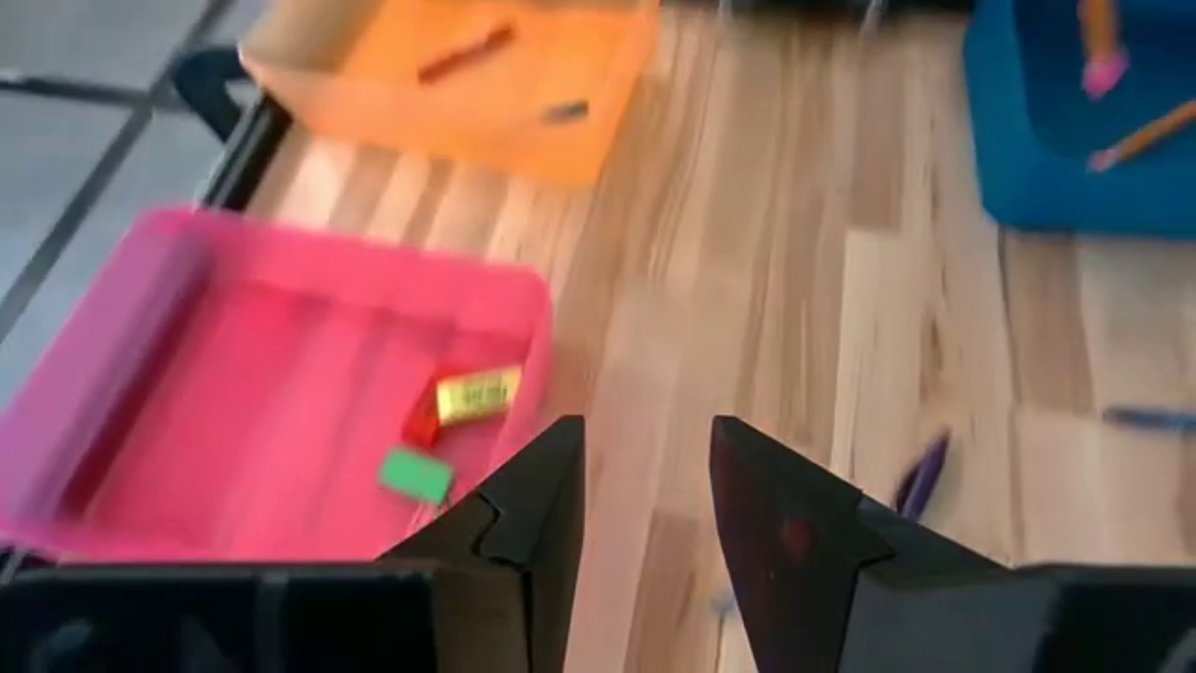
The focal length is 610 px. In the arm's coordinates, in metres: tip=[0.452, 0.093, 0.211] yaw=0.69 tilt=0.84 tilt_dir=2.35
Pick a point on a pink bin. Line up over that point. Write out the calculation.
Pink bin: at (200, 423)
Where the gripper would land: (670, 584)
Gap right in the image ≈ -0.280 m
Gap up in the image ≈ 0.094 m
Image right, in the arm's axes = (cos(yaw), sin(yaw)) = (cos(0.69), sin(0.69)) = (0.771, 0.637)
Image up, in the arm's axes = (-sin(yaw), cos(yaw)) = (-0.637, 0.771)
Move = gap right × image right + gap up × image up = -0.280 × (0.771, 0.637) + 0.094 × (-0.637, 0.771) = (-0.276, -0.106) m
Goal = tip + move = (0.452, 0.093) + (-0.276, -0.106) = (0.176, -0.013) m
Length of the move = √((-0.276)² + (-0.106)²) = 0.296 m
Lined up already (within 0.02 m)? 0.296 ≥ 0.02, so no
